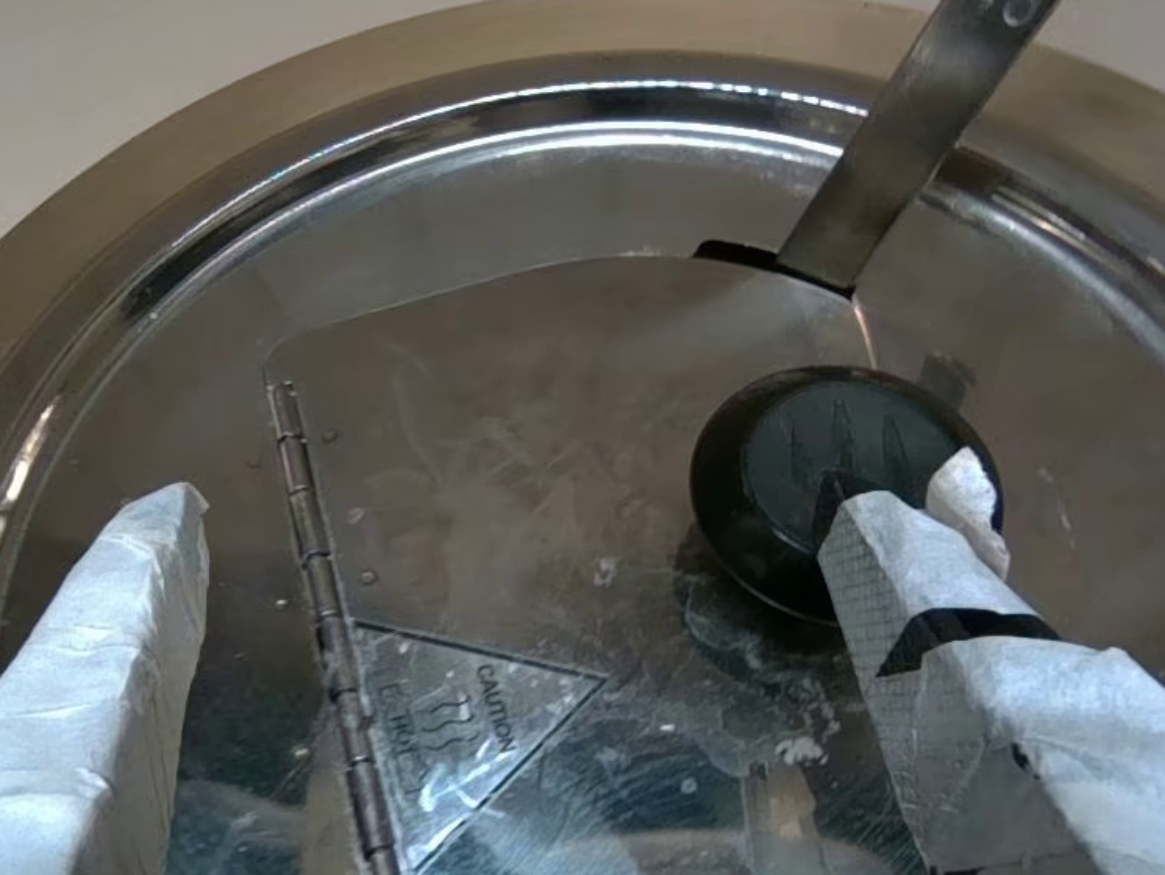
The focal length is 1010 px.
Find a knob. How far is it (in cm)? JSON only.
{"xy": [820, 455], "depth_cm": 14.3}
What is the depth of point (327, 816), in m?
0.150
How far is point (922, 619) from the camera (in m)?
0.093
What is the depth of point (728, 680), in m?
0.152
